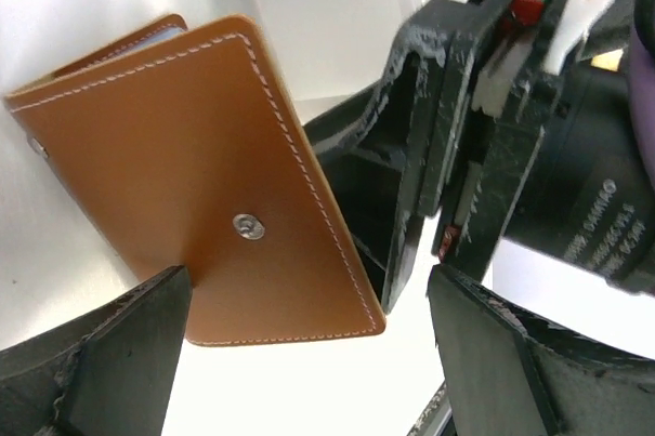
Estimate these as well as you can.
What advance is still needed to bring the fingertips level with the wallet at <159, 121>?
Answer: 10 millimeters in the pointing direction.
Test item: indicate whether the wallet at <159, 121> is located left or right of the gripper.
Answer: Left, no doubt.
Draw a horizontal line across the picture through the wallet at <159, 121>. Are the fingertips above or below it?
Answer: In the picture, the fingertips are below the wallet at <159, 121>.
